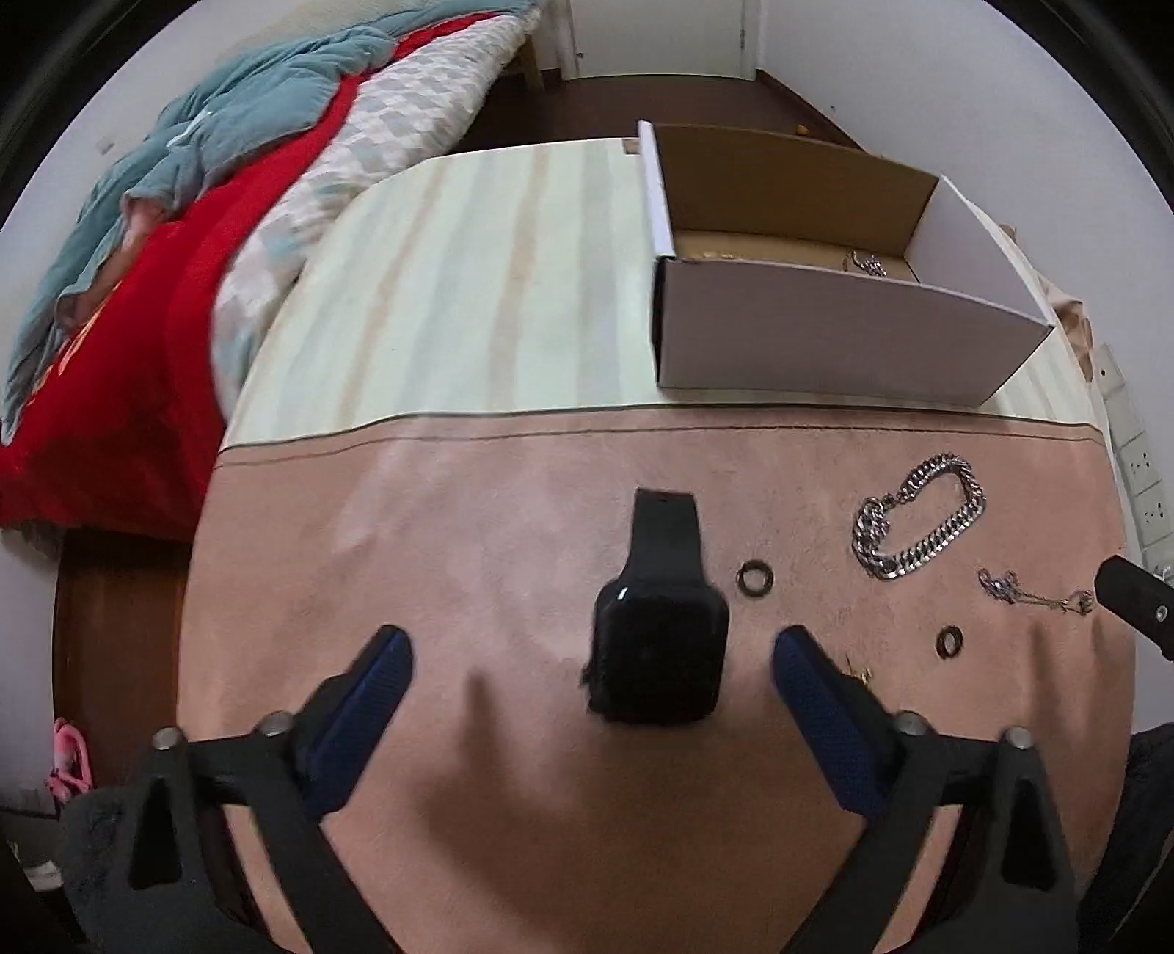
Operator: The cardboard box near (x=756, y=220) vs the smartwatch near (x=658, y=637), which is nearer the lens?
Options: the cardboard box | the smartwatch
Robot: the smartwatch
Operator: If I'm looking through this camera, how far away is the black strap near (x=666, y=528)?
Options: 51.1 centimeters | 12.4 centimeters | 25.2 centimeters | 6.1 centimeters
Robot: 12.4 centimeters
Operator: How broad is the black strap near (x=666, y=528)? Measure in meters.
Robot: 0.019 meters.
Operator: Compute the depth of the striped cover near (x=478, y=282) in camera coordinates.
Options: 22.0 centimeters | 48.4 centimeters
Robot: 22.0 centimeters
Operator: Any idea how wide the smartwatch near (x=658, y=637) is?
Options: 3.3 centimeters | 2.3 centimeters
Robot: 3.3 centimeters
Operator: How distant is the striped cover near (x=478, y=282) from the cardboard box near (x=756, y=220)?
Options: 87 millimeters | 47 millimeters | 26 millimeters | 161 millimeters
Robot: 161 millimeters
